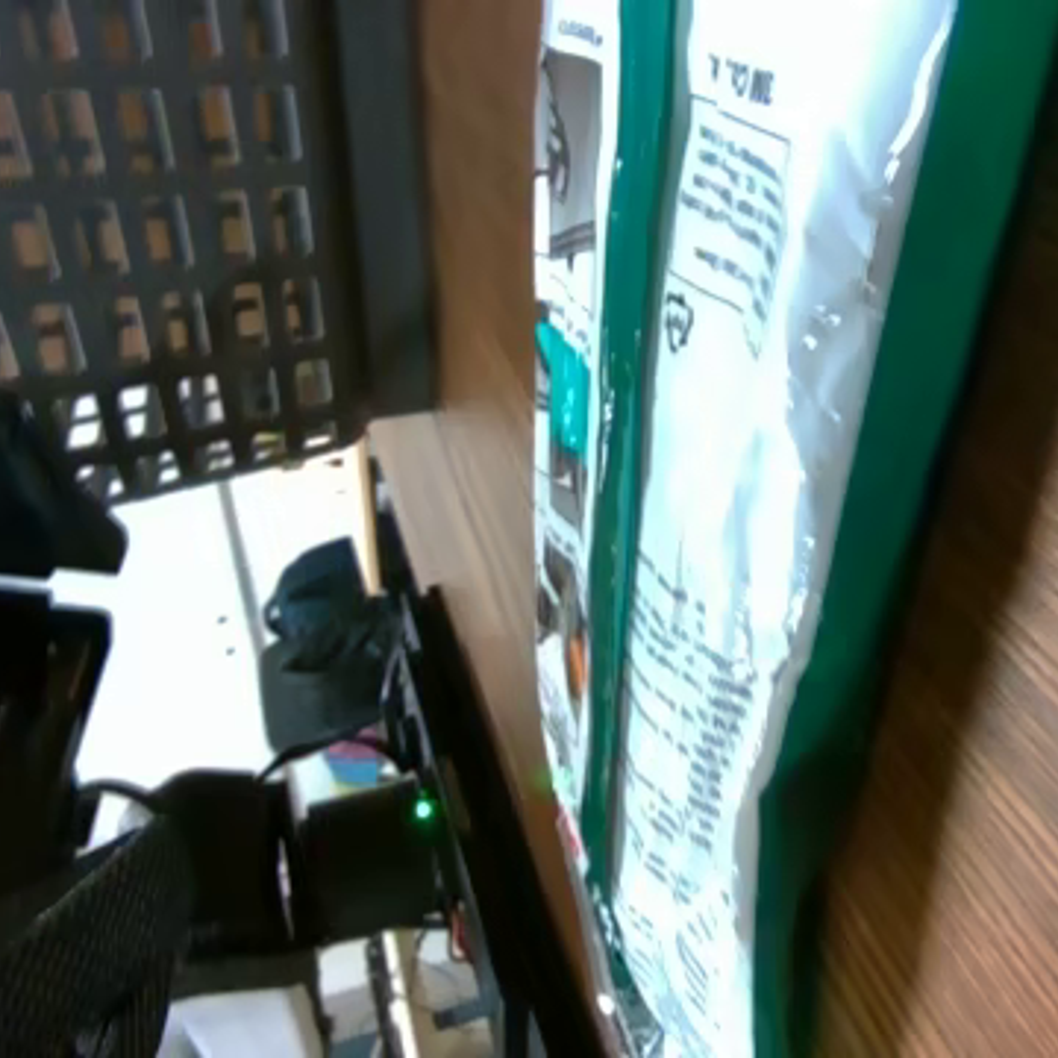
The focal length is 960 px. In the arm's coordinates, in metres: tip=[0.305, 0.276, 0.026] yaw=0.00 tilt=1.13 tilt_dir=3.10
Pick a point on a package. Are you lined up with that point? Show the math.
Package: at (824, 116)
Spot straight below the gripper: (997, 761)
Gap right in the picture ≈ -0.016 m
Gap up in the picture ≈ 0.070 m
Picture right, in the arm's axes = (cos(yaw), sin(yaw)) = (cos(0.00), sin(0.00)) = (1.000, 0.000)
Picture up, in the arm's axes = (-sin(yaw), cos(yaw)) = (0.000, 1.000)
Move = gap right × picture right + gap up × picture up = -0.016 × (1.000, 0.000) + 0.070 × (0.000, 1.000) = (-0.016, 0.070) m
New position = tip + move = (0.305, 0.276) + (-0.016, 0.070) = (0.289, 0.346) m
Distance to move = √((-0.016)² + 0.070²) = 0.072 m
Lined up (within 0.02 m)? 0.072 ≥ 0.02, so no
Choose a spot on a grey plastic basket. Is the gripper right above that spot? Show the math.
Grey plastic basket: at (74, 201)
Spot straight below the gripper: (997, 761)
Gap right in the picture ≈ -0.338 m
Gap up in the picture ≈ 0.045 m
Picture right, in the arm's axes = (cos(yaw), sin(yaw)) = (cos(0.00), sin(0.00)) = (1.000, 0.000)
Picture up, in the arm's axes = (-sin(yaw), cos(yaw)) = (0.000, 1.000)
Move = gap right × picture right + gap up × picture up = -0.338 × (1.000, 0.000) + 0.045 × (0.000, 1.000) = (-0.338, 0.045) m
New position = tip + move = (0.305, 0.276) + (-0.338, 0.045) = (-0.033, 0.321) m
Distance to move = √((-0.338)² + 0.045²) = 0.341 m
Lined up (within 0.02 m)? 0.341 ≥ 0.02, so no
